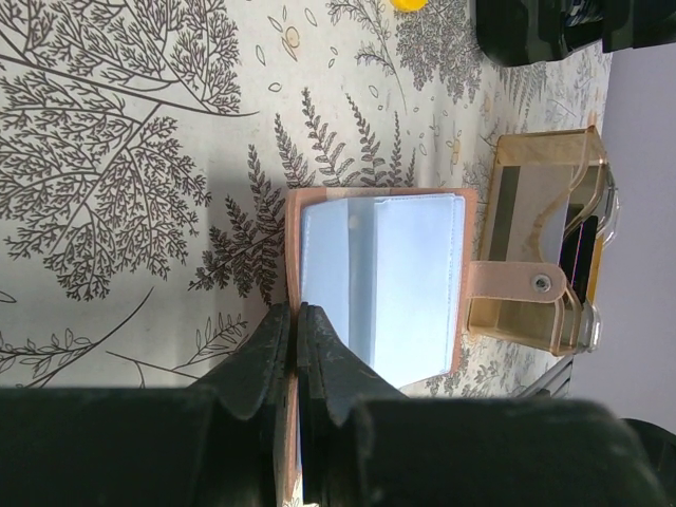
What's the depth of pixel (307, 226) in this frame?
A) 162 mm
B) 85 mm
A) 162 mm
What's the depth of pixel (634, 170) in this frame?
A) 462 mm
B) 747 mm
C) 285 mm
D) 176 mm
B) 747 mm
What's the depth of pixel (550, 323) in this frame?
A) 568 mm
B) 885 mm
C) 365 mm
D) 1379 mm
C) 365 mm
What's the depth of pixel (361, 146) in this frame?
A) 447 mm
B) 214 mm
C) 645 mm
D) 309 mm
B) 214 mm
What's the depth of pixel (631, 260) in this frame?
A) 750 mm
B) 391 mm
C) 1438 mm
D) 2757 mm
A) 750 mm
